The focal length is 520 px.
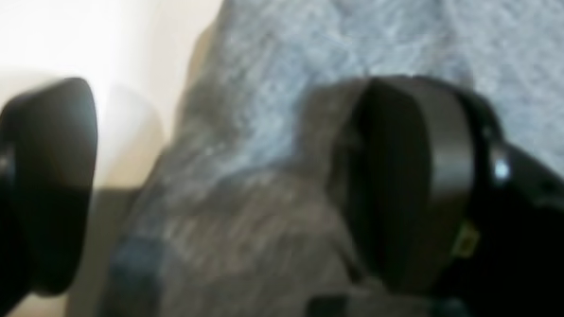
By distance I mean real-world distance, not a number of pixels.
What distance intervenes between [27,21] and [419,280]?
0.09 metres

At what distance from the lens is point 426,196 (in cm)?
7.8

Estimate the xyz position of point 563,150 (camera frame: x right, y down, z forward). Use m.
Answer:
(0.064, -0.002, 0.122)

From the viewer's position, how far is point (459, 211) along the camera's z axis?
0.256ft

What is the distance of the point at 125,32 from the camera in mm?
109

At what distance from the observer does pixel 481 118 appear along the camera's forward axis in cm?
7.9

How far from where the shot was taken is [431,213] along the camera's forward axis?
78 mm

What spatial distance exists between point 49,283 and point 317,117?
5.8 cm

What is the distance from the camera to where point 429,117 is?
7.8 cm

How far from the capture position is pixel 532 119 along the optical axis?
0.12 meters

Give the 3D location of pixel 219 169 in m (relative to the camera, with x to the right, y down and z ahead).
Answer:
(-0.012, 0.002, 0.098)

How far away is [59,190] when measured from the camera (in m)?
0.09

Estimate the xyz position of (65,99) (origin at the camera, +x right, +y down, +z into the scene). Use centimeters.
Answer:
(-3.9, -1.1, 8.9)

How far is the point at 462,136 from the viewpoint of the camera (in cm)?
7.7
